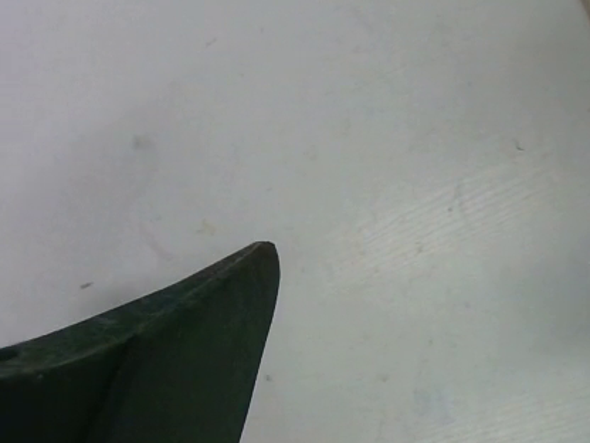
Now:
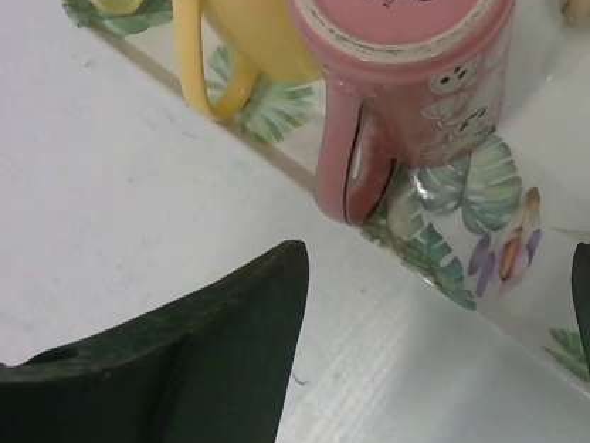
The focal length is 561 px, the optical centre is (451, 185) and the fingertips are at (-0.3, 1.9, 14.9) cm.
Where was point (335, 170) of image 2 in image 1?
out of view
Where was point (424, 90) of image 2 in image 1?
out of view
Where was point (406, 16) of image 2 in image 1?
out of view
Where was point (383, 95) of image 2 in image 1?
out of view
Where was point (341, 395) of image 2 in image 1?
[541, 168]
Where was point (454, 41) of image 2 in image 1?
out of view
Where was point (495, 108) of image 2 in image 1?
out of view
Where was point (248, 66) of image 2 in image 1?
out of view
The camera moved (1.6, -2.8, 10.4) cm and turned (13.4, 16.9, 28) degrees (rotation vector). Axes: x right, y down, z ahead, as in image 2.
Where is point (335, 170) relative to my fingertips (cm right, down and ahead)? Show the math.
Match in image 1: out of view, so can't triangulate
Depth ≈ 22.7 cm
Right of the camera = (x - centre x) × depth / focal length = (335 - 451) × 22.7 / 561 = -4.7 cm
Down from the camera = (y - centre y) × depth / focal length = (170 - 185) × 22.7 / 561 = -0.6 cm
Offset = (right, down, depth) - fingertips = (-4.7, -0.6, 22.7) - (-0.3, 1.9, 14.9) = (-4.4, -2.5, 7.8) cm
Is that point where the fingertips would close? no
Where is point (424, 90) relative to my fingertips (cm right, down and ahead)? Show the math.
Match in image 1: out of view, so can't triangulate
Depth ≈ 19.9 cm
Right of the camera = (x - centre x) × depth / focal length = (424 - 451) × 19.9 / 561 = -1.0 cm
Down from the camera = (y - centre y) × depth / focal length = (90 - 185) × 19.9 / 561 = -3.4 cm
Offset = (right, down, depth) - fingertips = (-1.0, -3.4, 19.9) - (-0.3, 1.9, 14.9) = (-0.7, -5.3, 5.0) cm
Is that point where the fingertips would close? no
